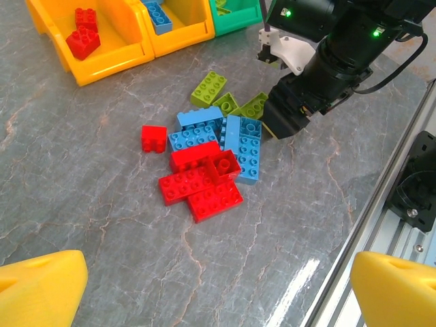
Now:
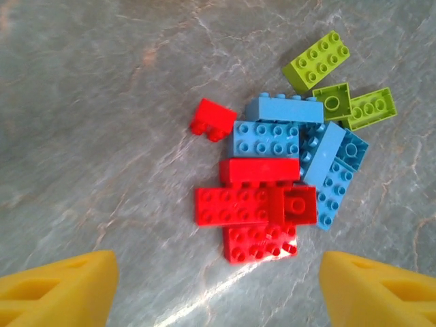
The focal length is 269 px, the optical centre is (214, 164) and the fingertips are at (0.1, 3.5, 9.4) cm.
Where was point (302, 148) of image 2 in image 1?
[220, 137]
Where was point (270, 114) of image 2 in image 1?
[187, 121]
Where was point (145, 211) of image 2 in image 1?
[129, 209]
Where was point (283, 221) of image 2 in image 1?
[219, 177]
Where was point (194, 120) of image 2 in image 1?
[141, 141]
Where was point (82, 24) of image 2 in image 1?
[58, 115]
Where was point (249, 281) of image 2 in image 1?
[220, 233]
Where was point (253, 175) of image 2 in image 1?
[190, 157]
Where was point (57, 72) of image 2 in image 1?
[48, 145]
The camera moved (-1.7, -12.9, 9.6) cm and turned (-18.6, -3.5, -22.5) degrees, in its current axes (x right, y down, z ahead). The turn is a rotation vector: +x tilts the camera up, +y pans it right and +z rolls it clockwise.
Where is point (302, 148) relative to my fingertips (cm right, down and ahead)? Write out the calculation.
Match in image 1: (220, 137)
Lens distortion: small
With the camera's turn undone = (220, 137) rotated by (18.6, 3.5, 22.5) degrees = (266, 53)
Disparity in y = 53 - 148 = -95 px
Pixels from centre = 53 - 164 = -111 px
Depth = (focal length * move down - pixels from centre * move ahead) / disparity = (269 * (-12.9) - (-111) * 9.6) / (-95) = (-3470.1 - (-1065.6)) / (-95) = -2404.5 / (-95) = 25.3 cm
Right of the camera = (x - centre x) * depth / focal length = (302 - 214) * 25.3 / 269 = 8.3 cm
Down from the camera = (y - centre y) * depth / focal length = (148 - 164) * 25.3 / 269 = -1.5 cm
Offset = (right, down, depth) - fingertips = (8.3, -1.5, 25.3) - (0.1, 3.5, 9.4) = (8.2, -5.0, 15.9) cm
Between the fingers? no
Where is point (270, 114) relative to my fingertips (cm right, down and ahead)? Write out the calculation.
Match in image 1: (187, 121)
Lens distortion: small
With the camera's turn undone = (187, 121) rotated by (18.6, 3.5, 22.5) degrees = (240, 21)
Disparity in y = 21 - 114 = -93 px
Pixels from centre = 21 - 164 = -143 px
Depth = (focal length * move down - pixels from centre * move ahead) / disparity = (269 * (-12.9) - (-143) * 9.6) / (-93) = (-3470.1 - (-1372.8)) / (-93) = -2097.3 / (-93) = 22.6 cm
Right of the camera = (x - centre x) * depth / focal length = (270 - 214) * 22.6 / 269 = 4.7 cm
Down from the camera = (y - centre y) * depth / focal length = (114 - 164) * 22.6 / 269 = -4.2 cm
Offset = (right, down, depth) - fingertips = (4.7, -4.2, 22.6) - (0.1, 3.5, 9.4) = (4.6, -7.7, 13.2) cm
Between the fingers? no
